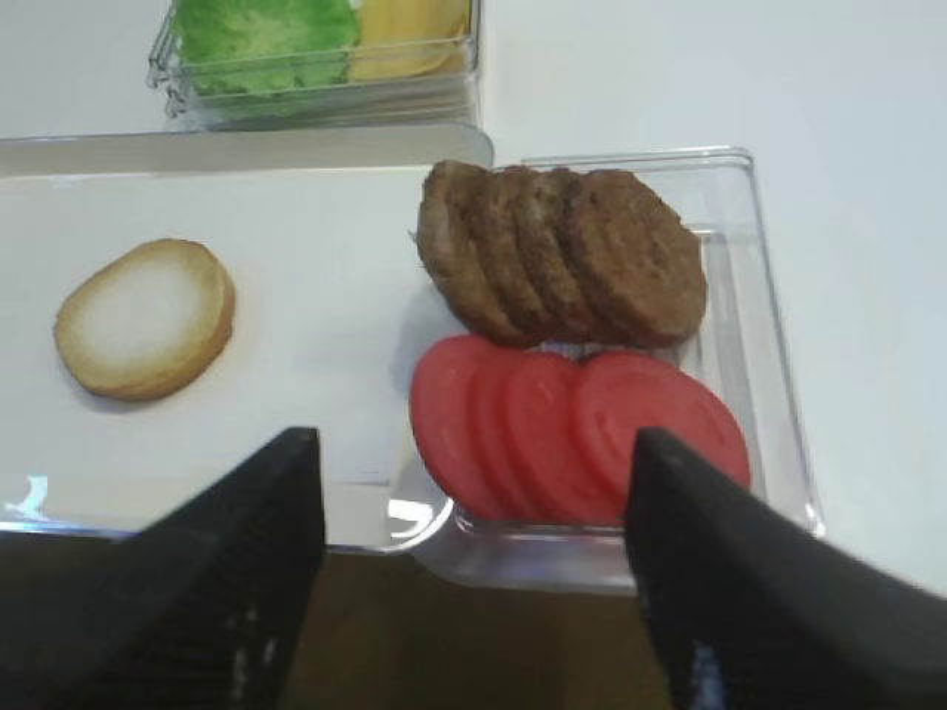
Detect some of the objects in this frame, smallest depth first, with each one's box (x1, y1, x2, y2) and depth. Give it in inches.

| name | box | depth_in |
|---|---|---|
| red tomato slice | [471, 349, 552, 522] | 10.9 |
| red tomato slice | [410, 336, 510, 519] | 11.3 |
| red tomato slice | [502, 354, 624, 524] | 11.8 |
| brown burger patty | [416, 161, 537, 346] | 11.9 |
| red tomato slice | [573, 352, 752, 500] | 12.2 |
| brown burger patty | [472, 167, 564, 340] | 12.4 |
| brown burger patty | [513, 169, 629, 343] | 12.5 |
| brown burger patty | [561, 170, 707, 348] | 13.0 |
| clear plastic tray | [416, 148, 823, 593] | 13.9 |
| bread bun slice | [55, 238, 235, 401] | 15.2 |
| white cutting board | [0, 167, 459, 530] | 15.7 |
| clear plastic container | [148, 0, 481, 130] | 17.2 |
| green lettuce leaf | [173, 0, 360, 96] | 17.7 |
| yellow cheese slice | [349, 0, 471, 81] | 18.4 |

